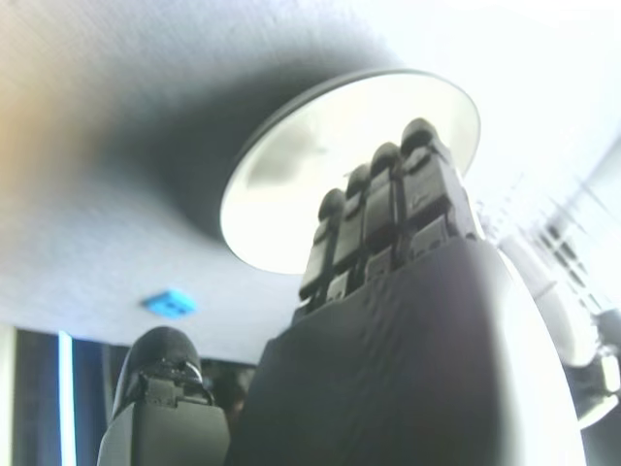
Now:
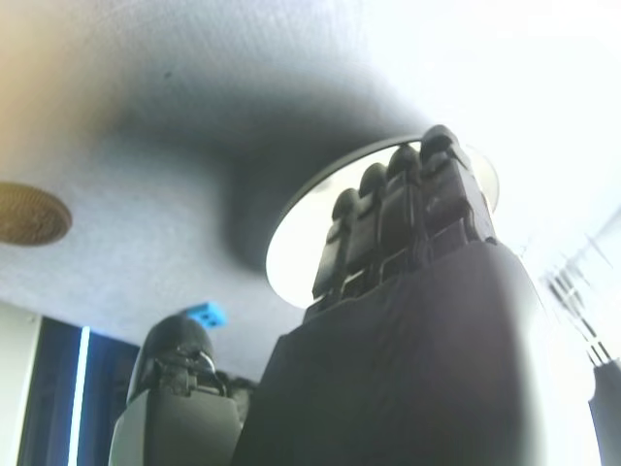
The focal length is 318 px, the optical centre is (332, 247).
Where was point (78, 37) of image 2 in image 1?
out of view
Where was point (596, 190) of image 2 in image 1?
[584, 125]
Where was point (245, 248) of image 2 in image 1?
[202, 222]
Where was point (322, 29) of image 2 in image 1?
out of view
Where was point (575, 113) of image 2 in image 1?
[558, 28]
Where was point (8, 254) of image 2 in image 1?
out of view
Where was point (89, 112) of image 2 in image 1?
out of view
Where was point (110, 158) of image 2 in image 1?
out of view
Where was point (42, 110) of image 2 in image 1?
out of view
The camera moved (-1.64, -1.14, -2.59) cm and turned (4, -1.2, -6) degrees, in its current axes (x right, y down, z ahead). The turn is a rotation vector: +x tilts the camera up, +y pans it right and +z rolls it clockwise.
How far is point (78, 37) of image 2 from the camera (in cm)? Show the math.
In image 1: out of view, so can't triangulate
Estimated depth ≈ 11.6 cm
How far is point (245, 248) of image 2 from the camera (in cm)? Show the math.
In image 1: (202, 222)
Lens distortion: small
With the camera's turn undone = (202, 222) rotated by (-4, 1.2, 6) degrees = (212, 231)
Disparity in x = 212 − 245 = -33 px
Pixels from centre = 212 − 332 = -120 px
Depth = (focal length × move right − pixels from centre × move ahead) ÷ disparity = (318 × (-1.64) − (-120) × (-2.59)) ÷ (-33) = (-521.52 − 310.8) ÷ (-33) = -832.32 ÷ (-33) = 25.2 cm
